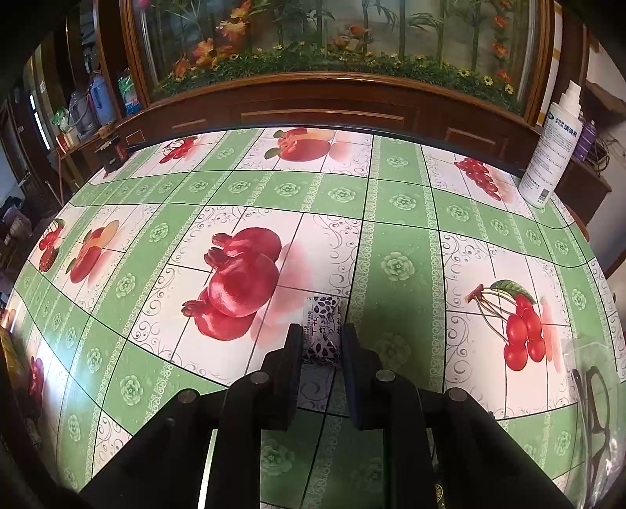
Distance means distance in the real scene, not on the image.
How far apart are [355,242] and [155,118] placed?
129.8cm

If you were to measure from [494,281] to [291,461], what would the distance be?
0.171 m

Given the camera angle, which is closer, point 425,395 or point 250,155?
point 425,395

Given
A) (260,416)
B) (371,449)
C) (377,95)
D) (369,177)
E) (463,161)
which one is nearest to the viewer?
(260,416)

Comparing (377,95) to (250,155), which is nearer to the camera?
(250,155)

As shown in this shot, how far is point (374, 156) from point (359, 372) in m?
0.219

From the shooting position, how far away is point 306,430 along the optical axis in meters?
0.098

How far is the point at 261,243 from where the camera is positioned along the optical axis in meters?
0.166

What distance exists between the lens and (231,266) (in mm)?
155

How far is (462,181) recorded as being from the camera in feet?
0.686

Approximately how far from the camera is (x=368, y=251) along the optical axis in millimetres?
158

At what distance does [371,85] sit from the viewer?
0.662 m

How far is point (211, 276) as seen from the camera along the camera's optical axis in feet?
0.495

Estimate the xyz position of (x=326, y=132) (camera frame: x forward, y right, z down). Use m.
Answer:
(0.262, 0.009, -0.169)

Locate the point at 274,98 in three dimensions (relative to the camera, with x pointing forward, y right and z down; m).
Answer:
(0.754, -0.177, -0.665)

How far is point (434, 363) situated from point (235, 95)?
106.6 cm

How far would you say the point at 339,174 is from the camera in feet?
0.695

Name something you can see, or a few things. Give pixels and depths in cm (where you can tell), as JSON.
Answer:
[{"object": "white spray bottle", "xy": [551, 145]}, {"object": "clear bag", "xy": [594, 399]}, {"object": "fruit-patterned tablecloth", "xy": [399, 196], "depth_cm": 19.1}]
